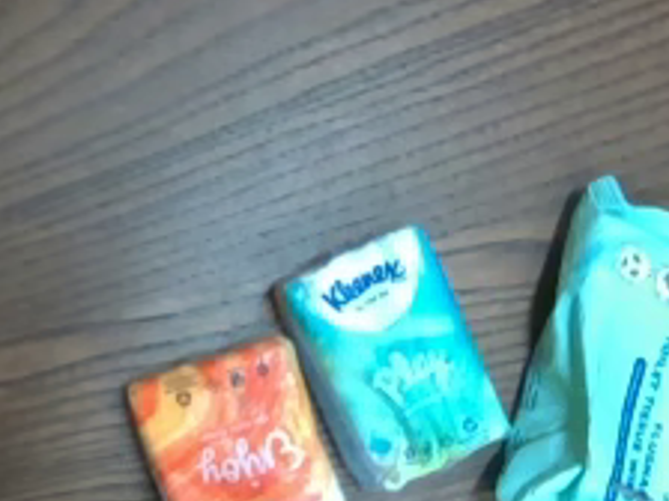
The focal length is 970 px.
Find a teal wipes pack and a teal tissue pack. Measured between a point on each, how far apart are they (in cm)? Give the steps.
Teal wipes pack: at (643, 371), depth ≈ 31.3 cm
Teal tissue pack: at (371, 311), depth ≈ 30.2 cm
Difference in the image plane ≈ 9.2 cm
Depth difference = 31.3 - 30.2 = 1.1 cm
Straight-line distance = √(difference in the image plane² + depth difference²) = √(9.2² + 1.1²) = 9.3 cm
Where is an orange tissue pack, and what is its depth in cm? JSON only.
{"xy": [225, 413], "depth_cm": 29.3}
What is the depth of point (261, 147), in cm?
33.8
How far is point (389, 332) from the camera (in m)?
0.301
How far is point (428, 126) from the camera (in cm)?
34.5
